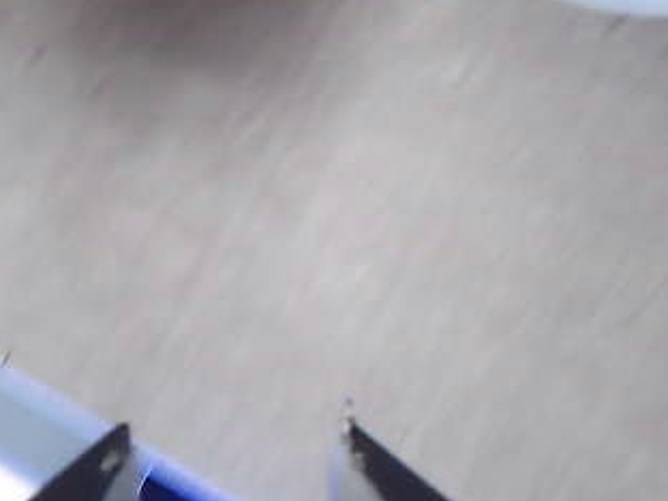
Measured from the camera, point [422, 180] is 413 millimetres away.
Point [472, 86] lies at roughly 416 millimetres from the camera.
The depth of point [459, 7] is 425 millimetres.
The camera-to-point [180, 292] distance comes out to 435 millimetres.
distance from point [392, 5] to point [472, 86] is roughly 54 millimetres
